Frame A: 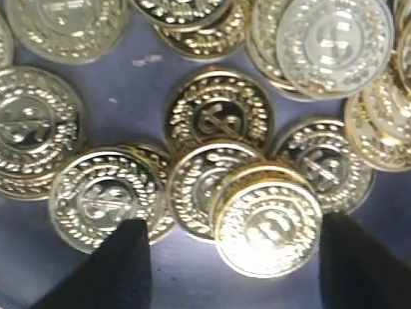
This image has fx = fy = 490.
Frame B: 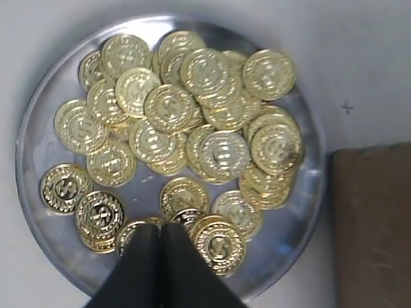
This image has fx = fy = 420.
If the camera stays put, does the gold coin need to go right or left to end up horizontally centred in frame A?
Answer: Left.
